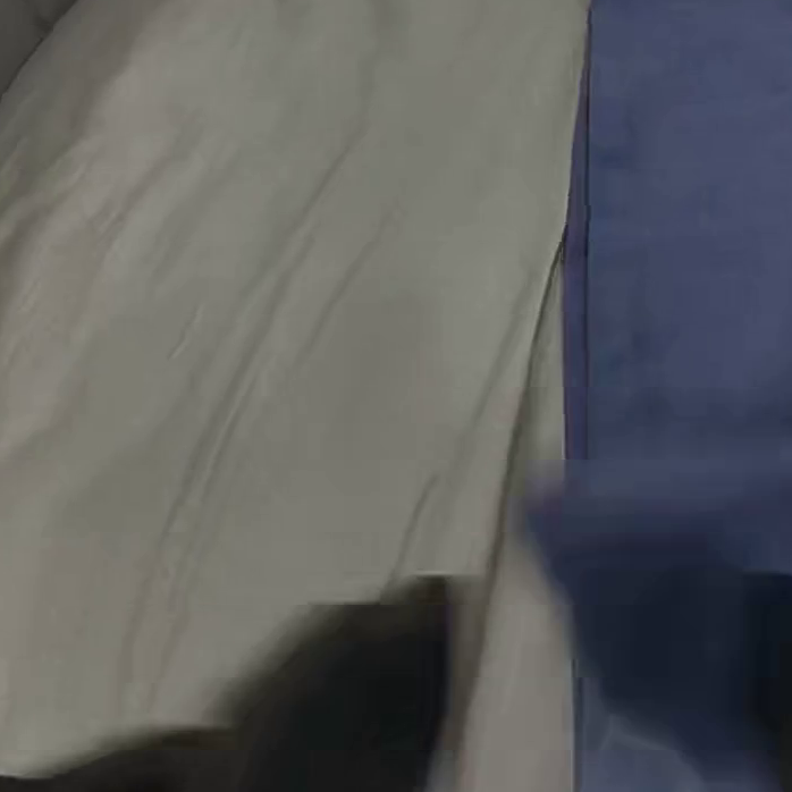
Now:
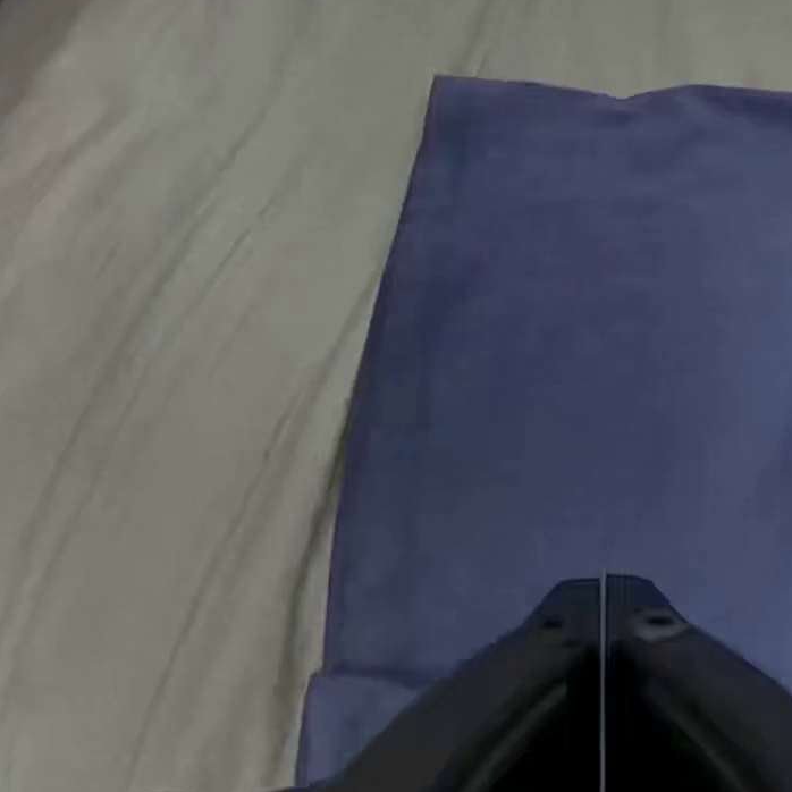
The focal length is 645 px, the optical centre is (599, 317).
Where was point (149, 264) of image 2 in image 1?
[246, 304]
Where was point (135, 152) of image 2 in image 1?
[217, 177]
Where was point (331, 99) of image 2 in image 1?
[436, 98]
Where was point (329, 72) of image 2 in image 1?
[429, 68]
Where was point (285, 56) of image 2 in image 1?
[375, 55]
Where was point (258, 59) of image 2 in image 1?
[344, 62]
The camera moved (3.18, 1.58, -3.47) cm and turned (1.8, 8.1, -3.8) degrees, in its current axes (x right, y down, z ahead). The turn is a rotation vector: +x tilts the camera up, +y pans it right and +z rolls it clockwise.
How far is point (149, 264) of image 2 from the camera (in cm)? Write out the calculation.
Same point in image 1: (246, 304)
Lens distortion: too large to triangulate
Depth ≈ 25.0 cm
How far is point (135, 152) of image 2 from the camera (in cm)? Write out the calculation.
Same point in image 1: (217, 177)
Lens distortion: too large to triangulate
Depth ≈ 28.6 cm
